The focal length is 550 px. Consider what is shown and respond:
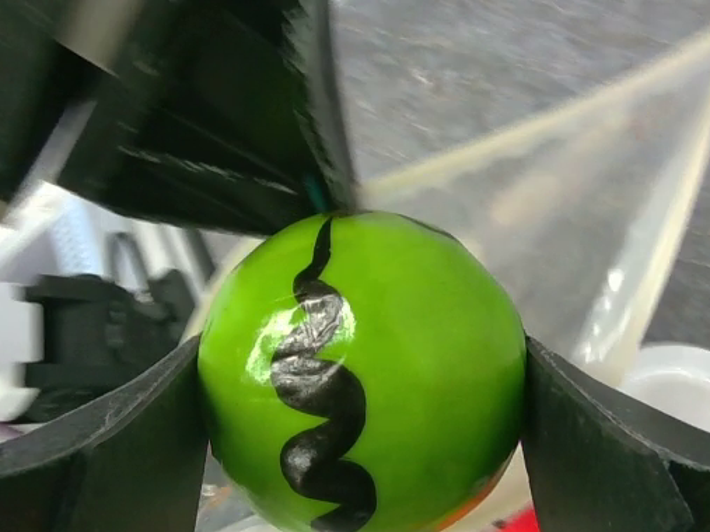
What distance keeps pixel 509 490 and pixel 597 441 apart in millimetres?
178

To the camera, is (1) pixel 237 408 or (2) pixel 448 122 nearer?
(1) pixel 237 408

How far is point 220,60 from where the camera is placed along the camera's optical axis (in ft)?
0.372

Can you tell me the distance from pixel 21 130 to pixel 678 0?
0.419 m

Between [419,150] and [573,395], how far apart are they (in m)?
0.333

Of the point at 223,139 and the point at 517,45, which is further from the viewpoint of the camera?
the point at 517,45

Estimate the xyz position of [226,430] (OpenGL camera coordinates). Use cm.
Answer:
(-2.7, -3.5, -11.6)

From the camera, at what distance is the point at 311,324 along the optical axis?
109 millimetres

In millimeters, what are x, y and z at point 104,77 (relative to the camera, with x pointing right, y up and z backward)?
(-46, 35, -103)

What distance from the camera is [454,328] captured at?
0.366ft

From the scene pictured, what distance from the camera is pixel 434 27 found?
449 millimetres

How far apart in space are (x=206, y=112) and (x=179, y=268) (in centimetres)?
37.1

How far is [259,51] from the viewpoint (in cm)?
11.0

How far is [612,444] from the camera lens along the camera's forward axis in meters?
0.087

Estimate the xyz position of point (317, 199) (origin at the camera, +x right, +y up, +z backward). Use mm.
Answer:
(-10, 18, -149)

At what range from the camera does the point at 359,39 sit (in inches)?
18.86

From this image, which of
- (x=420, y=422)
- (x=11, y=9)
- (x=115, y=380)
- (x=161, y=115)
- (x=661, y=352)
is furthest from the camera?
(x=115, y=380)

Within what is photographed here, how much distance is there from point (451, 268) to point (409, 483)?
0.046 meters

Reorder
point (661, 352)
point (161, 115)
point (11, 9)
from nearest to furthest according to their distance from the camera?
point (11, 9), point (161, 115), point (661, 352)

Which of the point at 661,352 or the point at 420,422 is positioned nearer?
the point at 420,422

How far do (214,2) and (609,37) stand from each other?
0.367m

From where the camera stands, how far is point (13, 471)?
67 mm

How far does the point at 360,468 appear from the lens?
4.18 inches
